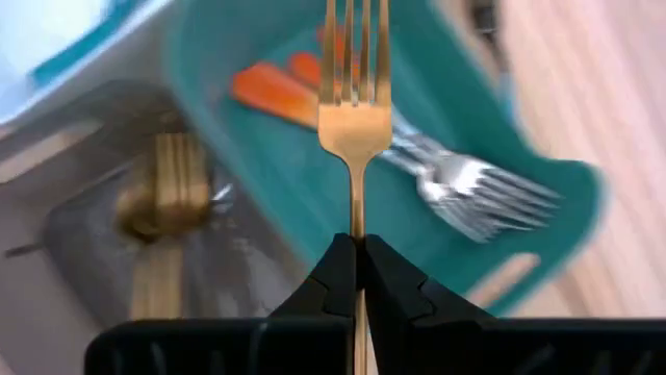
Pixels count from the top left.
Find the distance between the point at x=458, y=86 and the camera. A rough figure will do.

8 in

Is the point at x=75, y=60 located more distant from the camera compared to the point at x=614, y=269?

no

How far back from the lens is the point at x=483, y=154? A rough figure will do.

9 in

